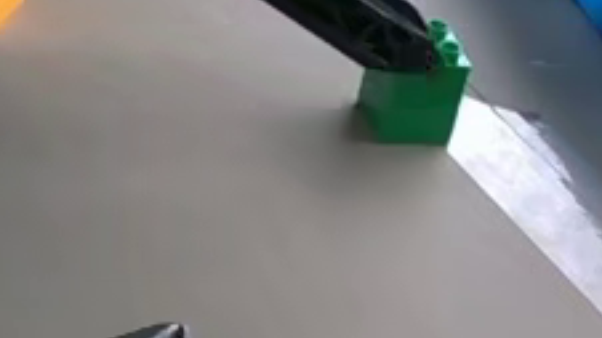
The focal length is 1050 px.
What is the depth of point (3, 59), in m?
0.396
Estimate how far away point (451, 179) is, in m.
0.412
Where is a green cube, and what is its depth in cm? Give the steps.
Location: (411, 105)
Edge pixels: (373, 132), (467, 61)
Size in the image = √((467 - 373)² + (132 - 61)²) = 118 px
Physical size ≈ 4.6 cm
Depth = focal length × physical size / size in the image = 1050 × 4.6 / 118 = 40.9 cm
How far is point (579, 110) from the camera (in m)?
0.473
